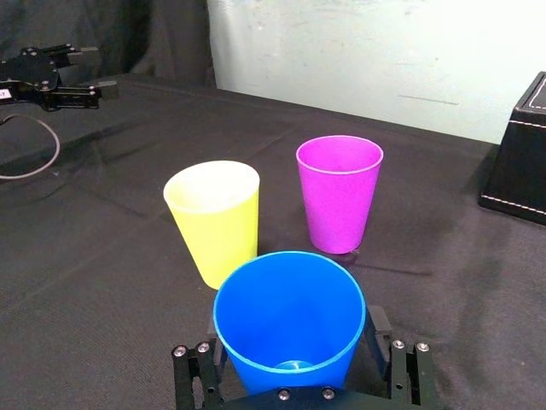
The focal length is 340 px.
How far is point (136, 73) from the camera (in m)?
0.865
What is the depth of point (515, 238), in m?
0.282
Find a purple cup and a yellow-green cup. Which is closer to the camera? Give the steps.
Purple cup: at (339, 191), depth ≈ 23.4 cm
Yellow-green cup: at (212, 218), depth ≈ 20.1 cm
Depths: 20.1 < 23.4
Answer: yellow-green cup
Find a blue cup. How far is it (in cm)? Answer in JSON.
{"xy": [290, 316], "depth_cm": 18.2}
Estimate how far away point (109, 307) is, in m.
0.250
